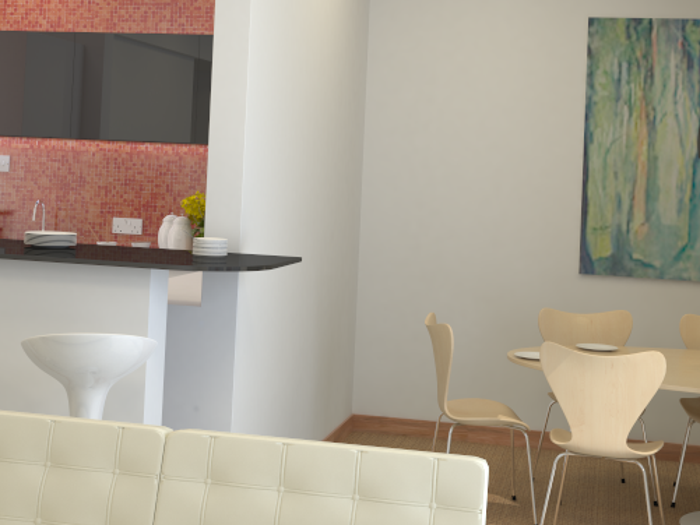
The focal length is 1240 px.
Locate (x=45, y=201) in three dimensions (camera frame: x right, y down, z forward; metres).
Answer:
(-1.98, -0.39, 7.98)

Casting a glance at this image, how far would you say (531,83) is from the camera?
7.29m

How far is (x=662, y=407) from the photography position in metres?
7.26

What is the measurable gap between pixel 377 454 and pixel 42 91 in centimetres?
522

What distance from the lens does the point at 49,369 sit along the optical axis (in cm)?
413

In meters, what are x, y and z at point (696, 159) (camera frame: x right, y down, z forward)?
(1.98, -0.59, 7.10)

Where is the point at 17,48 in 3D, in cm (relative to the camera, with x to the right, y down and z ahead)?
(-208, -133, 758)

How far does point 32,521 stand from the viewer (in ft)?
10.2

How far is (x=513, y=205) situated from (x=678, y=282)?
103cm

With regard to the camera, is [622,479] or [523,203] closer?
[622,479]

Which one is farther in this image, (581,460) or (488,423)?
(581,460)

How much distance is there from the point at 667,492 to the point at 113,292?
3.34 m

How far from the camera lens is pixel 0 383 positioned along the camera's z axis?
15.4 ft

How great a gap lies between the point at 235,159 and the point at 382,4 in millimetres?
2678

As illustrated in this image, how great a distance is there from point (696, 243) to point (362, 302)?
1.98m

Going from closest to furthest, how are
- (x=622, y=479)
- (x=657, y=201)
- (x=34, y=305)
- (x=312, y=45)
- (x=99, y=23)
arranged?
(x=34, y=305) < (x=312, y=45) < (x=622, y=479) < (x=657, y=201) < (x=99, y=23)

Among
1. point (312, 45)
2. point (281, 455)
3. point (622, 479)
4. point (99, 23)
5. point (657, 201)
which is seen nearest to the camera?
point (281, 455)

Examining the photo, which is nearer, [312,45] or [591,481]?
[312,45]

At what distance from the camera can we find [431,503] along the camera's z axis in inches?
115

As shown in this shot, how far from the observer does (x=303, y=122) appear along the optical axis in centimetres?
604

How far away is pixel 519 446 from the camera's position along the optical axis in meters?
7.44

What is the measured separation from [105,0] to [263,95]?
2923 millimetres

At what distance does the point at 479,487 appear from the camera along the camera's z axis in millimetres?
2908
